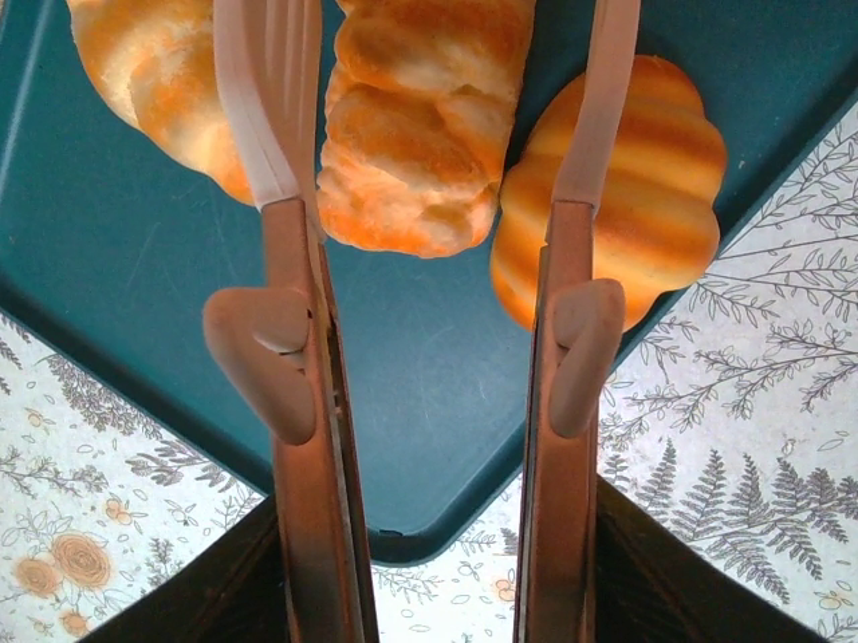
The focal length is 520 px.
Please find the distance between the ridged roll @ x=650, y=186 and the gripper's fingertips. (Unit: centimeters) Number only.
10.2
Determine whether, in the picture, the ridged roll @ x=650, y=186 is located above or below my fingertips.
above
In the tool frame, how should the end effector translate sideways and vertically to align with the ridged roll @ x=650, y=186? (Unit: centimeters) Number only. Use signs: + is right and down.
5.8, -4.2
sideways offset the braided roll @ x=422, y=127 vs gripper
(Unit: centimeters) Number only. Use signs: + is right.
-0.5
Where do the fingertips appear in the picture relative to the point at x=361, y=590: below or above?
above
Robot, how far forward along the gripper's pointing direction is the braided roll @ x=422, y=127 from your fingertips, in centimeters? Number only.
8.6
